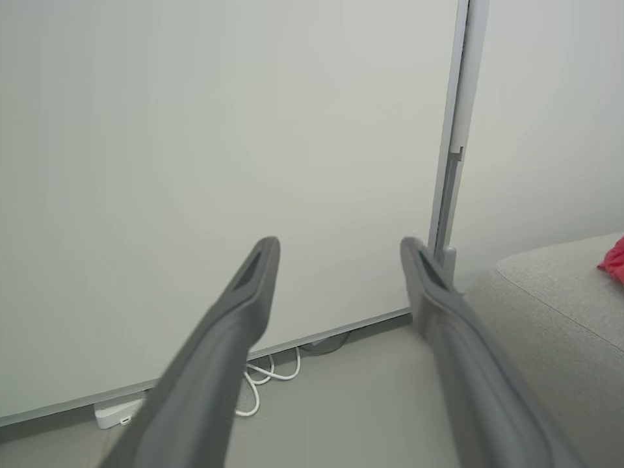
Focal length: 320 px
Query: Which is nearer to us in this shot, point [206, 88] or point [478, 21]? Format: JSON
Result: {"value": "point [206, 88]"}
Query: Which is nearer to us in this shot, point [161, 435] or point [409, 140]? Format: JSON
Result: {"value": "point [161, 435]"}
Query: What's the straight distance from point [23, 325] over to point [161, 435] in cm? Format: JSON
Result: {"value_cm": 68.2}
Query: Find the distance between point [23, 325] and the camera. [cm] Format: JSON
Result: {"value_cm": 55.6}
